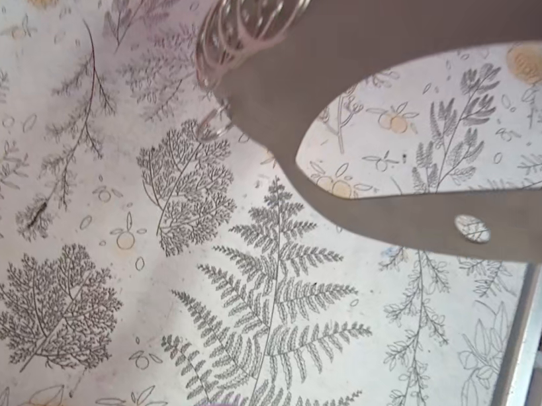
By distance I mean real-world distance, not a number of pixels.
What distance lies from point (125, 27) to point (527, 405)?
11.51 inches

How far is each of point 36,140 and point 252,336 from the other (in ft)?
0.496

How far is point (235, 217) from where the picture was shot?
0.239m

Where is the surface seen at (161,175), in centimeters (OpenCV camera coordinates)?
(-6.1, -1.3, 23.7)

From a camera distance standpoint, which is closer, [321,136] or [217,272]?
[217,272]

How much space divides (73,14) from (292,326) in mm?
213

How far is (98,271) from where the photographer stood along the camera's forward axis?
21.1 centimetres

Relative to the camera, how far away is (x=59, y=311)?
0.200 m

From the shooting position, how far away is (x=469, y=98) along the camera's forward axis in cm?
30.7

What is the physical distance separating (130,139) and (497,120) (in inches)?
8.91

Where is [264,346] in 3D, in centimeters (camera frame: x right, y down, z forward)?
(-0.5, 6.7, 22.1)

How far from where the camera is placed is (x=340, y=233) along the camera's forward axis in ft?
0.827

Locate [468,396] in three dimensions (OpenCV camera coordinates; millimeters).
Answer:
(96, 91, 240)

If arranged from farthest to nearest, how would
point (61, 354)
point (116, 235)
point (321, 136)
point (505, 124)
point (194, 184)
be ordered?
point (505, 124) → point (321, 136) → point (194, 184) → point (116, 235) → point (61, 354)

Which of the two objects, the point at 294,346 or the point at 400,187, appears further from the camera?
the point at 400,187

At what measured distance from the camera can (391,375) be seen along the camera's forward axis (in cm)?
23.3

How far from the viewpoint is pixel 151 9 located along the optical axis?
0.272 meters

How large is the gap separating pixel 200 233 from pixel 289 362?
75 millimetres

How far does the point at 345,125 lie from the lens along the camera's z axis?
27.7cm

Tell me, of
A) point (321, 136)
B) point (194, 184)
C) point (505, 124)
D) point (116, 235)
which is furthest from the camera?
point (505, 124)

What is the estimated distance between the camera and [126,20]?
0.868 feet

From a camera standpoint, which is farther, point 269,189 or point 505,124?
point 505,124

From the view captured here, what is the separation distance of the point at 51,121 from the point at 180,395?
15.3 centimetres
